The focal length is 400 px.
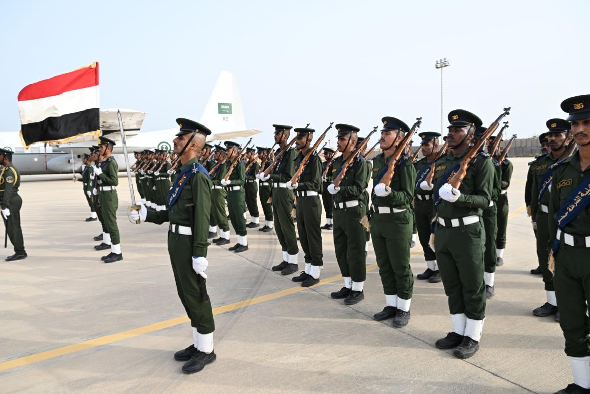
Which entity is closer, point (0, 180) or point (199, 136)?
point (199, 136)

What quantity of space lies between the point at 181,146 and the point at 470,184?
271 cm

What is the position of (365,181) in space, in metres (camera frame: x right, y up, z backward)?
(0.87, 0.20, -4.98)

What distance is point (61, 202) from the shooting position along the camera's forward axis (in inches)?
699

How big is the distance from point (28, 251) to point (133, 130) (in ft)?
69.0

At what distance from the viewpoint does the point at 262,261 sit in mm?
7244

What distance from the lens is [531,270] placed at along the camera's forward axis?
19.7 feet

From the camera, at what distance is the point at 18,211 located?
26.2 feet

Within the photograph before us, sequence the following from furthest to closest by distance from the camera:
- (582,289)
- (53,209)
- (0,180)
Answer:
(53,209) → (0,180) → (582,289)

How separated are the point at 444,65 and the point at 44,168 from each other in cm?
3040

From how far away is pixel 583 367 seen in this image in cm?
292

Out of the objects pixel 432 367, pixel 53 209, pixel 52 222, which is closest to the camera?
pixel 432 367

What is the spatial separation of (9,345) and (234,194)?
5.10 meters

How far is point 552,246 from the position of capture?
3024mm

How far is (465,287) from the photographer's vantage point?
3.68m

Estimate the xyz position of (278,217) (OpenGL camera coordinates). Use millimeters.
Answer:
(-263, -338, -6534)

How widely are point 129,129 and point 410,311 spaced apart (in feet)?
89.1

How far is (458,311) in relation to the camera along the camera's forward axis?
12.4ft

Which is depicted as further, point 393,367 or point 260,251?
point 260,251

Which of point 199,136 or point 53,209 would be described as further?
point 53,209

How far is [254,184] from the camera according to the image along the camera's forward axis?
10919 millimetres

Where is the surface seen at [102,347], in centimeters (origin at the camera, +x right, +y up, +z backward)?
(-193, -151, -402)

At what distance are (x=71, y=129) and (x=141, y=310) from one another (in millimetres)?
2839
